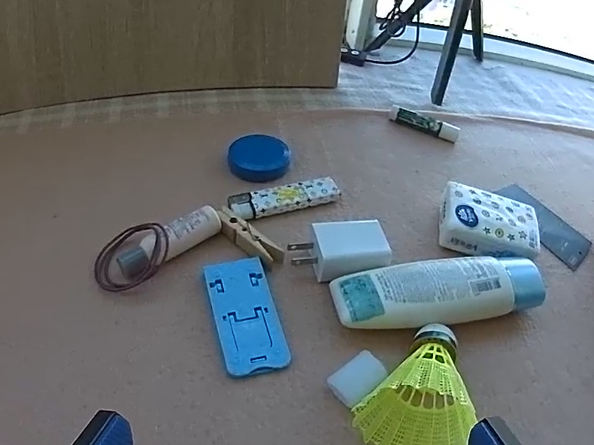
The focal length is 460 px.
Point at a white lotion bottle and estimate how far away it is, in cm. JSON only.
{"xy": [437, 291], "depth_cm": 27.0}
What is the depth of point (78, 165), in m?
0.347
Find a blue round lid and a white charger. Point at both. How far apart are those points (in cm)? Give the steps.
Blue round lid: at (258, 155), depth ≈ 35.4 cm
White charger: at (345, 246), depth ≈ 29.0 cm
Difference across the image ≈ 10.0 cm
Depth difference = 35.4 - 29.0 = 6.4 cm
Straight-line distance = sqrt(difference across the image^2 + depth difference^2) = sqrt(10.0^2 + 6.4^2) = 11.9 cm
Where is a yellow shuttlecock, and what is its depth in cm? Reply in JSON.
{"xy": [416, 416], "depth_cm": 21.6}
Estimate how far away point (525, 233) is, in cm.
31.1
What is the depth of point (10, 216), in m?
0.306
